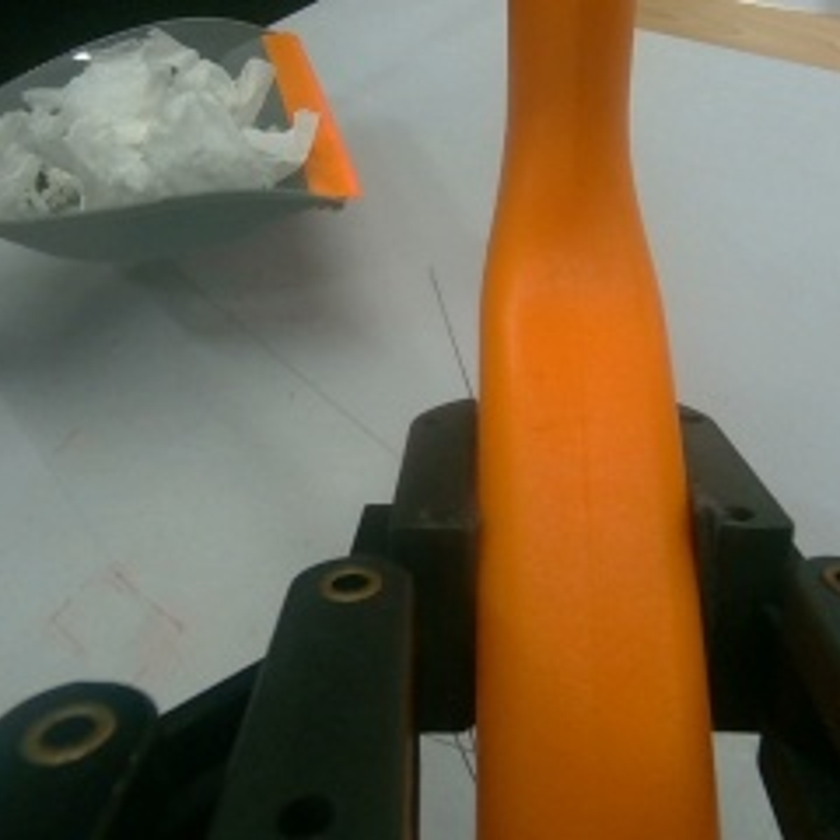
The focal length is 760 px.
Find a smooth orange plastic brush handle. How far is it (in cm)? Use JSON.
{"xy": [596, 719], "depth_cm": 7.2}
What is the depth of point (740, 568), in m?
0.08
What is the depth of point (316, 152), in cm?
26.5
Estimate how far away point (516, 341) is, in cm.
9.2
